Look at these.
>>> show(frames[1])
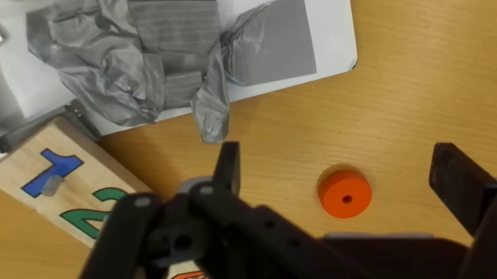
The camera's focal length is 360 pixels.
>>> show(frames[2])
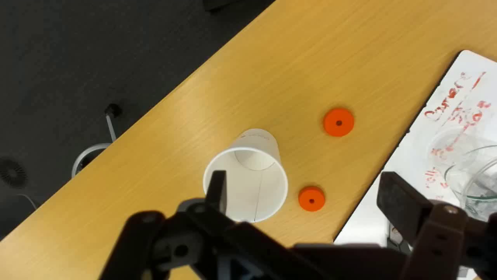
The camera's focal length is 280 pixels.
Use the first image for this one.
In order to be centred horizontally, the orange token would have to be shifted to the left.
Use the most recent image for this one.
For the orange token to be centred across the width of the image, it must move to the left.
